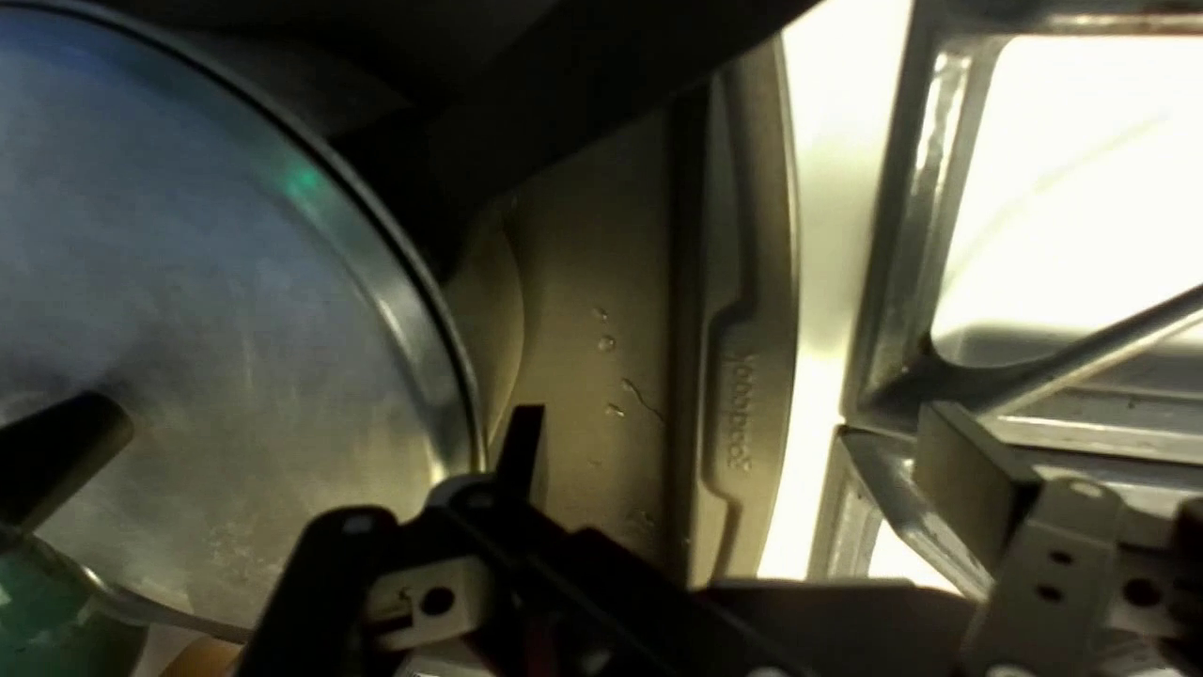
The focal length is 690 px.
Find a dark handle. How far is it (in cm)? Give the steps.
Location: (66, 451)
Edge pixels: (19, 421), (79, 488)
Size in the image = sqrt((79 - 19)^2 + (488 - 421)^2) = 90 px
Real size ≈ 1.7 cm
Depth = focal length * real size / size in the image = 690 * 1.7 / 90 = 13.0 cm
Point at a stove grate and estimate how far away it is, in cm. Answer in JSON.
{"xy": [903, 282], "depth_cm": 18.4}
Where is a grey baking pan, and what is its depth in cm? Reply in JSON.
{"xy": [601, 377], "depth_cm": 21.3}
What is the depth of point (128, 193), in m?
0.121
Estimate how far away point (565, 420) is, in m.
0.224
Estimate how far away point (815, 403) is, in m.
0.209
